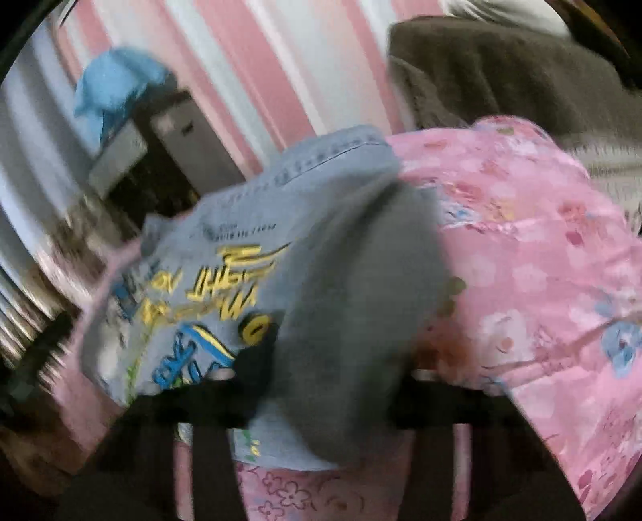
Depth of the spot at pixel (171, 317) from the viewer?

around 16.3 cm

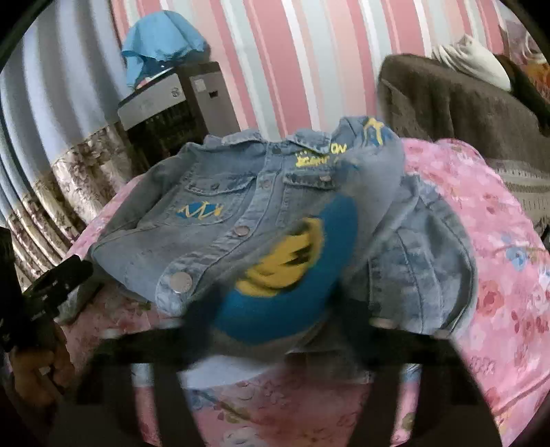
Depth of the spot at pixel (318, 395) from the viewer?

around 11.1 cm

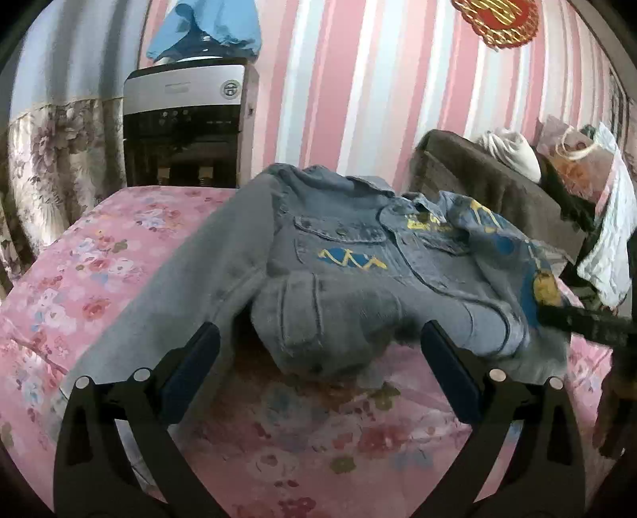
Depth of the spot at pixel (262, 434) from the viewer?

around 12.5 cm

